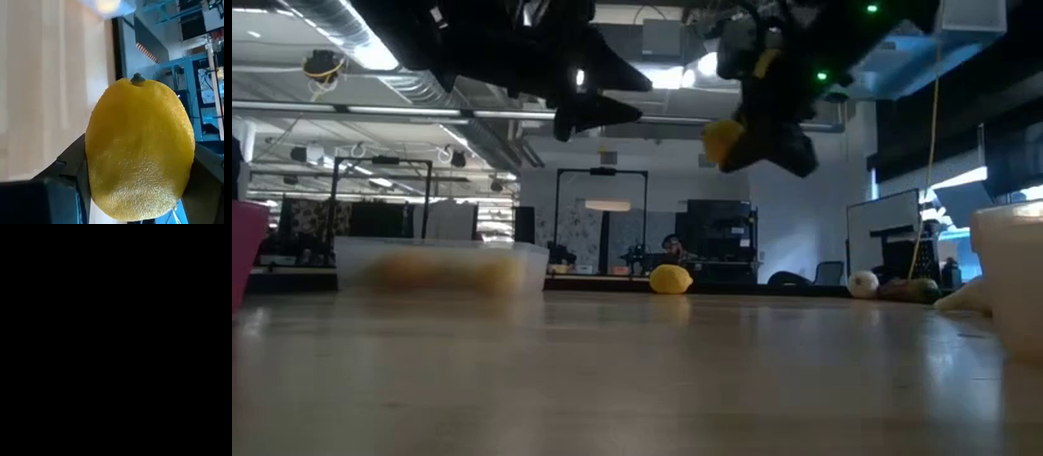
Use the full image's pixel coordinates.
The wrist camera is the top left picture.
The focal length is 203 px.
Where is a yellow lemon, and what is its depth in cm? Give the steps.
Pixel: (139, 149)
Edges: (85, 145), (195, 149)
Apparent size = sqrt((195 - 85)^2 + (149 - 145)^2) = 110 px
True size: about 4.3 cm
Distance = focal length * true size / apparent size = 203 * 4.3 / 110 = 7.9 cm
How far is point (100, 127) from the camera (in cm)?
7.8
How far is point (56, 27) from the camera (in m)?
0.307
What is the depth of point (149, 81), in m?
0.086
